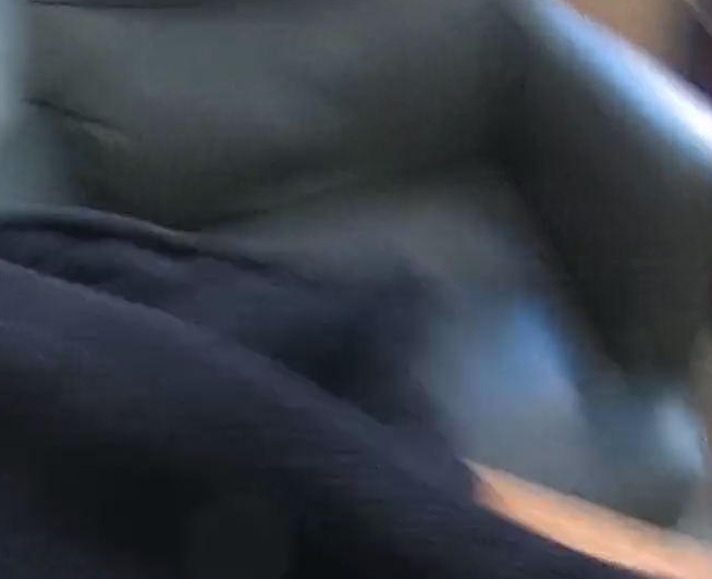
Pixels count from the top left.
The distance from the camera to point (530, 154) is 67.0 centimeters.
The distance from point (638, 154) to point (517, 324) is 22.3 centimeters.
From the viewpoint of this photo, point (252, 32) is 71.0 centimeters away.
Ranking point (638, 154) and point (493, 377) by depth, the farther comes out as point (493, 377).
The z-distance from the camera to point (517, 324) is 65.4 centimeters.
